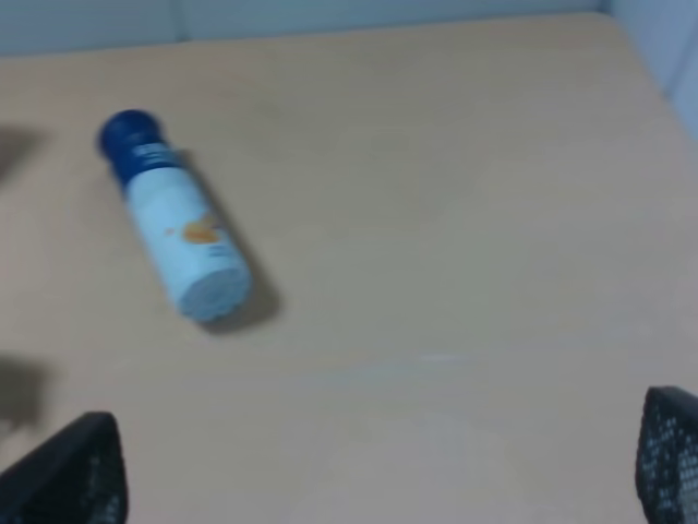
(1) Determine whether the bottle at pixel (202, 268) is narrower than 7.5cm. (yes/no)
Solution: Yes.
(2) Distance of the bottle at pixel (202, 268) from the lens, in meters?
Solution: Approx. 0.408m.
